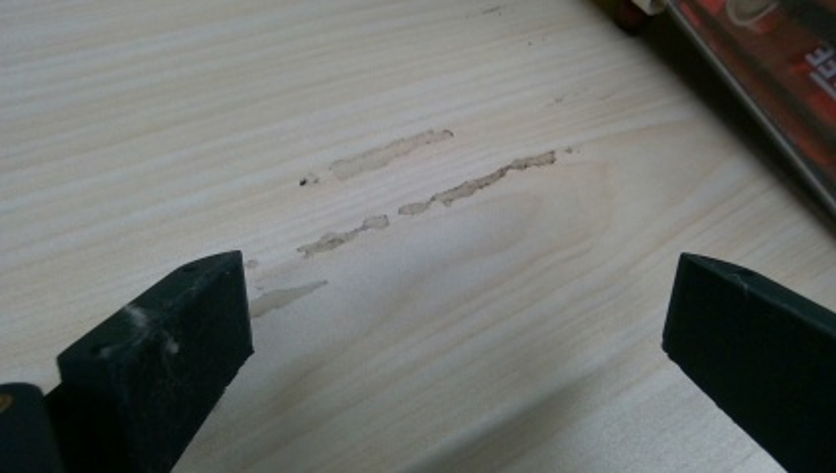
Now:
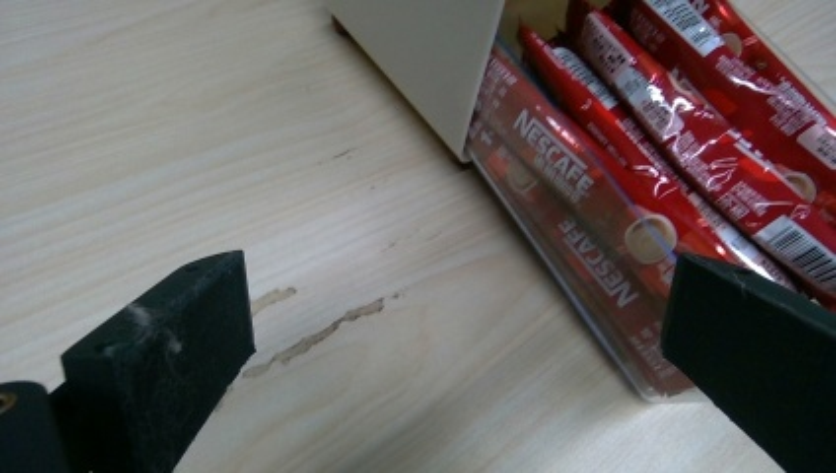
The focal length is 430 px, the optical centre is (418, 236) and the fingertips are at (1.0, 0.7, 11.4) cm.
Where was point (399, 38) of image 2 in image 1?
out of view
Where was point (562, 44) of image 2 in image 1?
out of view
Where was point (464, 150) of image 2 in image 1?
[652, 2]
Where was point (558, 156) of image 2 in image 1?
out of view
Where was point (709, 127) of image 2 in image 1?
out of view
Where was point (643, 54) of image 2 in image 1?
out of view
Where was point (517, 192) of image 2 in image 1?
[740, 25]
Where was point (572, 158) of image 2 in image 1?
out of view
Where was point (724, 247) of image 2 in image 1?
out of view
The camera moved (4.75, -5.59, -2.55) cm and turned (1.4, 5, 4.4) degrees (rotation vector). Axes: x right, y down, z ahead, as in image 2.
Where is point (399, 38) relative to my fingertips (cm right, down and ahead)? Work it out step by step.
In image 1: out of view, so can't triangulate
Estimated depth ~ 19.9 cm
Right of the camera = (x - centre x) * depth / focal length = (399 - 418) * 19.9 / 430 = -0.9 cm
Down from the camera = (y - centre y) * depth / focal length = (38 - 236) * 19.9 / 430 = -9.2 cm
Offset = (right, down, depth) - fingertips = (-0.9, -9.2, 19.9) - (1.0, 0.7, 11.4) = (-1.9, -9.9, 8.5) cm
Between the fingers? no
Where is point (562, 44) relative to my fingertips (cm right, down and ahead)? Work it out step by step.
In image 1: out of view, so can't triangulate
Estimated depth ~ 18.0 cm
Right of the camera = (x - centre x) * depth / focal length = (562 - 418) * 18.0 / 430 = 6.0 cm
Down from the camera = (y - centre y) * depth / focal length = (44 - 236) * 18.0 / 430 = -8.0 cm
Offset = (right, down, depth) - fingertips = (6.0, -8.0, 18.0) - (1.0, 0.7, 11.4) = (5.0, -8.7, 6.6) cm
Between the fingers? no
